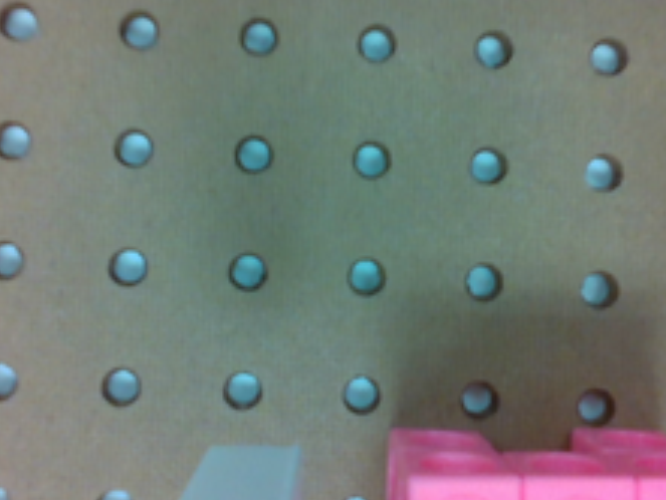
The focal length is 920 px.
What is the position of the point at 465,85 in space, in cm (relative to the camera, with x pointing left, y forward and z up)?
(-2.9, 19.8, 3.5)

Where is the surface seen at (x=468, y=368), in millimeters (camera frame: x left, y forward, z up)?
(-29, 198, -26)

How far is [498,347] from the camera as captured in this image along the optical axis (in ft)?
0.65

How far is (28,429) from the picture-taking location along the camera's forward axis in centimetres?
19.6

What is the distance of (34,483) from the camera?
0.20m

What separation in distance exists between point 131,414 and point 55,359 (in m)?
0.02

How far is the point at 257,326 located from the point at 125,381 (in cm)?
3.0

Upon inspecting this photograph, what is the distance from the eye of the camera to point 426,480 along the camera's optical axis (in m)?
0.16

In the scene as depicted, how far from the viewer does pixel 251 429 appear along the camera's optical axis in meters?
0.20

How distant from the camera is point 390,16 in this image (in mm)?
198

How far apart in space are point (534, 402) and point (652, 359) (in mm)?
27

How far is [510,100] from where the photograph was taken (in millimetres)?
199

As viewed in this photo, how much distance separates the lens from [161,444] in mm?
196

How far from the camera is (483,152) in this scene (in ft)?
0.66

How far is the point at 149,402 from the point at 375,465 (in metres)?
0.05

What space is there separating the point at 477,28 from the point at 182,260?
8.1 cm

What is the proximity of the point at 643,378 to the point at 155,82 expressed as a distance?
0.12 m

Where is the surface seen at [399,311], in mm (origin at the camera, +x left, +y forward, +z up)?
(-14, 198, -13)
